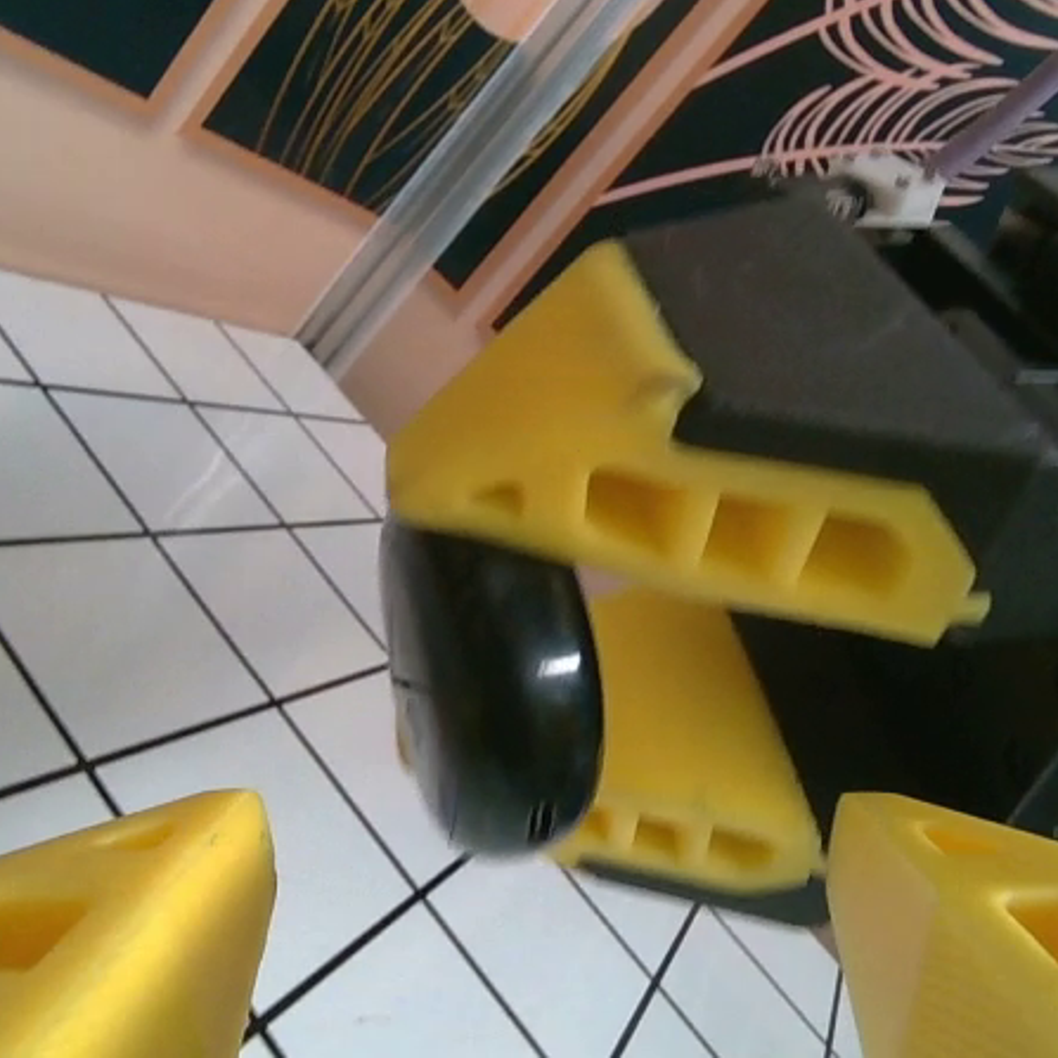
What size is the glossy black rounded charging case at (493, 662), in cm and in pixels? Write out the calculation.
Real size ≈ 3.7 cm
Edges: (480, 540), (514, 856)
Size in pixels = sqrt((514 - 480)^2 + (856 - 540)^2) = 318 px
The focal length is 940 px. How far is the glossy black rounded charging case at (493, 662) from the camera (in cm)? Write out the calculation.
Distance = focal length * real size / size in pixels = 940 * 3.7 / 318 = 10.9 cm
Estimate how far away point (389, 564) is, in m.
0.113
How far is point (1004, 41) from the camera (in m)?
0.627
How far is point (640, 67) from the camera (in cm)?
72.5
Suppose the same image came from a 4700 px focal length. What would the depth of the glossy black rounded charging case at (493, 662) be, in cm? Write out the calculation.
Distance = focal length * real size / size in pixels = 4700 * 3.7 / 318 = 54.7 cm
